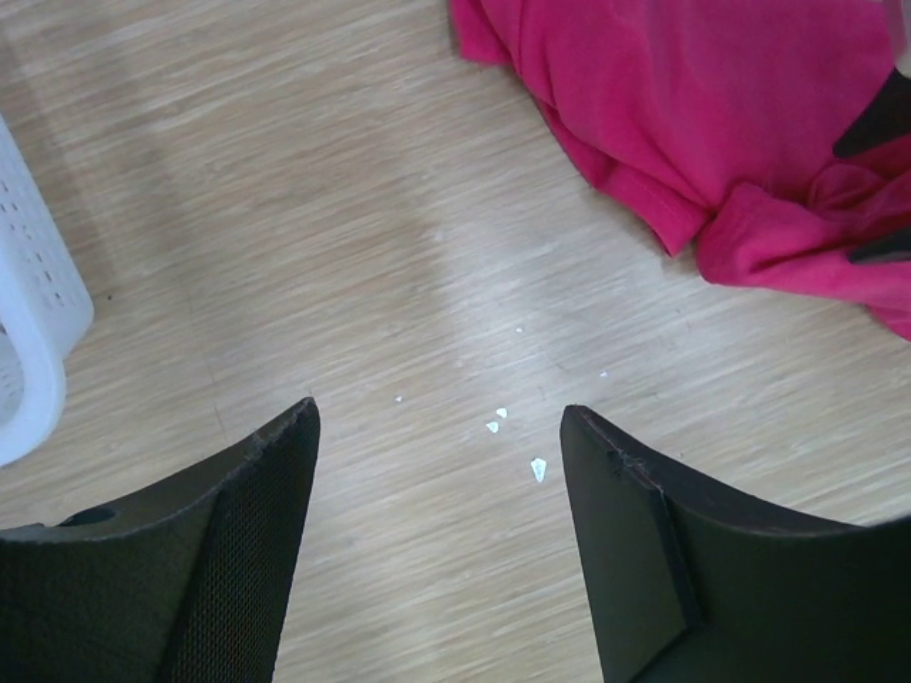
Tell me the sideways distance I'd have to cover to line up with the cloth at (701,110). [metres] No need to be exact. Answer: right: 0.13
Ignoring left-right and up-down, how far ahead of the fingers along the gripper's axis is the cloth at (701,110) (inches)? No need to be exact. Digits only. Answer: 7
